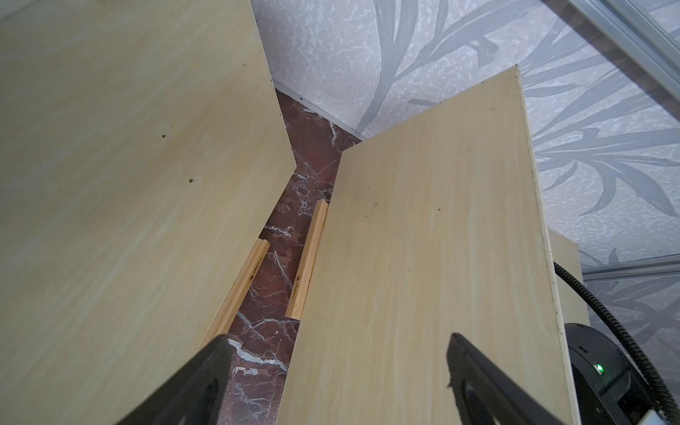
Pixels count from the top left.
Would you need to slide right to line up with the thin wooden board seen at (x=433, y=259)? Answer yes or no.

yes

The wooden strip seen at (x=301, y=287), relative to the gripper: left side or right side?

left

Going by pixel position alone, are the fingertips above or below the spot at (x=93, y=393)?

above

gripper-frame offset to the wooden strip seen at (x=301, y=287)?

left by 2.3 inches, down by 7.1 inches, forward by 8.7 inches

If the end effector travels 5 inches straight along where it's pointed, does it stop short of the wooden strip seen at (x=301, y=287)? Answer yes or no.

yes

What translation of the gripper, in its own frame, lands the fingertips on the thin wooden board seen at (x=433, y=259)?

right by 3.8 inches, down by 2.5 inches, forward by 5.3 inches

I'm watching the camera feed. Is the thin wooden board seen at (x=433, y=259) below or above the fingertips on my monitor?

above

